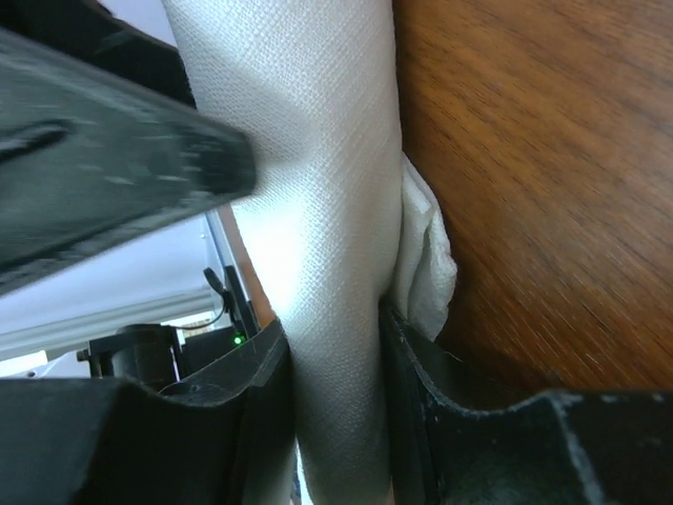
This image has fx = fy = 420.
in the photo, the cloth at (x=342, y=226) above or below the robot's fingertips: above
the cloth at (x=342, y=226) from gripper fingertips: 0.050m
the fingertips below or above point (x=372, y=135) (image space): below
